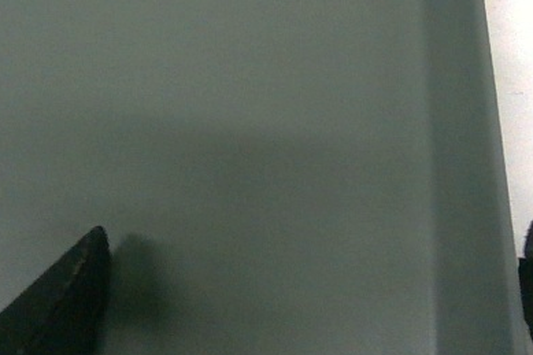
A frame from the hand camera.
Input: Would the tool's pointing direction hit within 10 mm of the tray at (188, 30)? Write 1 for yes and 0 for no.
Output: 0
Input: Along the approach vector, what's the offset from the TCP to the tray at (188, 30) in mm? Digits only.
Output: 42
